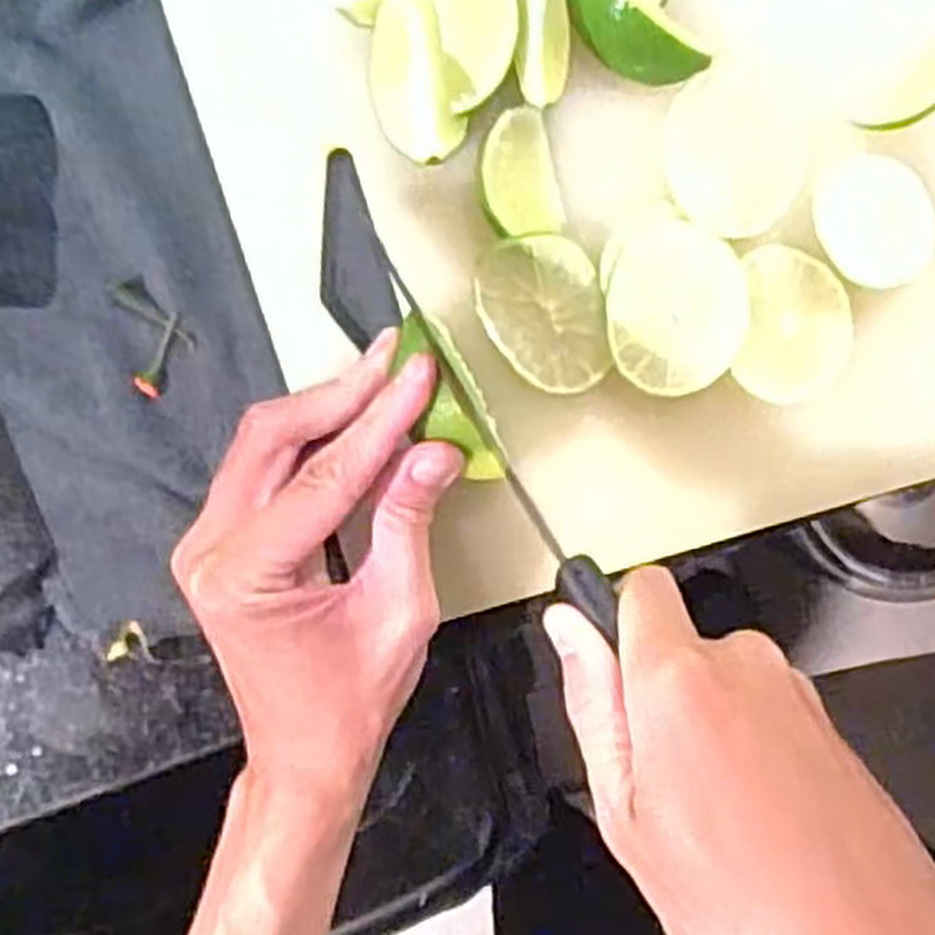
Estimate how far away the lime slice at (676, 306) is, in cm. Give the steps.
Edge pixels: (671, 215), (671, 399)
True size ≈ 6.3 cm
Size in the image = 399 − 215 = 184 px
Focal length ≈ 1050 px
Depth = focal length × true size ÷ size in the image = 1050 × 6.3 ÷ 184 = 36.0 cm
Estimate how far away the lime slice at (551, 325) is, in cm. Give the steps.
Edge pixels: (546, 234), (546, 394)
True size ≈ 5.5 cm
Size in the image = 394 − 234 = 160 px
Depth = focal length × true size ÷ size in the image = 1050 × 5.5 ÷ 160 = 36.1 cm
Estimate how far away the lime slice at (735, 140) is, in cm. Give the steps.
Edge pixels: (735, 63), (735, 240)
True size ≈ 6.1 cm
Size in the image = 240 − 63 = 177 px
Depth = focal length × true size ÷ size in the image = 1050 × 6.1 ÷ 177 = 36.2 cm
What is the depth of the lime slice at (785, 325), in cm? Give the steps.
Edge pixels: (783, 244), (783, 407)
True size ≈ 5.7 cm
Size in the image = 407 − 244 = 163 px
Depth = focal length × true size ÷ size in the image = 1050 × 5.7 ÷ 163 = 36.7 cm
